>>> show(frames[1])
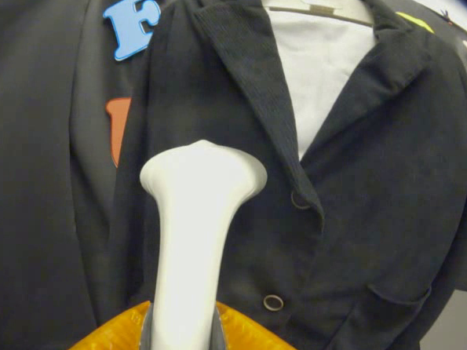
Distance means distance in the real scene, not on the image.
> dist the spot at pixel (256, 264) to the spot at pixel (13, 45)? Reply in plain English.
The spot at pixel (256, 264) and the spot at pixel (13, 45) sit about 0.902 meters from each other.
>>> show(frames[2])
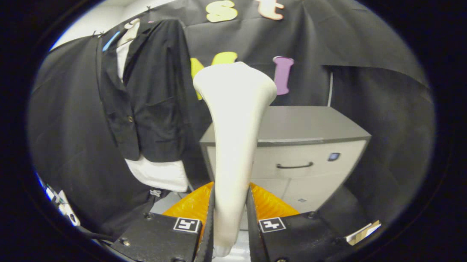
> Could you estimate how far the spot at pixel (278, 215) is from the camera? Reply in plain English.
The distance between the camera and the spot at pixel (278, 215) comes out to 0.073 meters.
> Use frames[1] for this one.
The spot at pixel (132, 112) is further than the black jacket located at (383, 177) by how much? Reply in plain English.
Taking the black jacket located at (383, 177) as the reference, the spot at pixel (132, 112) is farther away by 0.083 meters.
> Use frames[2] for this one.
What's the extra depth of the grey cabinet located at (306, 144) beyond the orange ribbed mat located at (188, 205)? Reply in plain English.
The front-to-back separation from the orange ribbed mat located at (188, 205) back to the grey cabinet located at (306, 144) is 0.221 meters.
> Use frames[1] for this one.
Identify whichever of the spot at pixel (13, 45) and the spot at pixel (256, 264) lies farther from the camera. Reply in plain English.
Out of the spot at pixel (13, 45) and the spot at pixel (256, 264), the one further from the camera is the spot at pixel (13, 45).
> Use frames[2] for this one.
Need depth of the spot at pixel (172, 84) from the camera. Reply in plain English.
Seen from the camera, the spot at pixel (172, 84) lies at a depth of 0.389 meters.
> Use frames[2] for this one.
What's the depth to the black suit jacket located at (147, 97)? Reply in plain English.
Looking through the camera, the black suit jacket located at (147, 97) is about 0.368 meters away.
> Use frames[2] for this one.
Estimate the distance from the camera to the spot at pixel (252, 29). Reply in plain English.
The depth of the spot at pixel (252, 29) is 0.602 meters.
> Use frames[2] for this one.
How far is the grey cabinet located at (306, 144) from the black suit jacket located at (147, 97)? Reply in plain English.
The distance from the grey cabinet located at (306, 144) to the black suit jacket located at (147, 97) is 0.487 meters.
